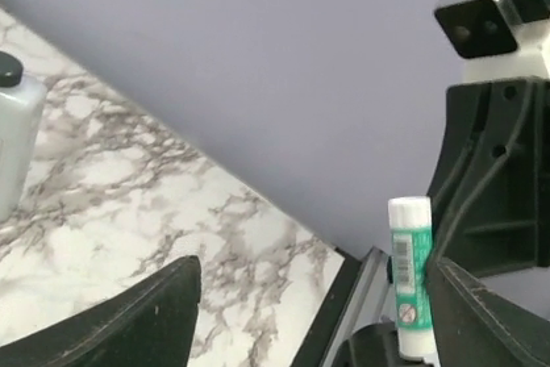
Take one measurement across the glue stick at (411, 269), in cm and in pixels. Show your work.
Actual span ≈ 7.6 cm
Endpoints: (409, 198), (415, 358)
Span in the image = √((415 − 409)² + (358 − 198)²) = 160 px
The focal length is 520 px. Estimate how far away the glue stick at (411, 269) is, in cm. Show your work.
Depth = focal length × actual span ÷ span in the image = 520 × 7.6 ÷ 160 = 24.7 cm
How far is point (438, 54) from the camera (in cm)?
66.5
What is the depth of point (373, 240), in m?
0.825
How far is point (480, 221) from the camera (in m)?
0.259
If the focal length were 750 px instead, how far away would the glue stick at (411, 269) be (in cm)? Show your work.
Depth = focal length × actual span ÷ span in the image = 750 × 7.6 ÷ 160 = 35.6 cm
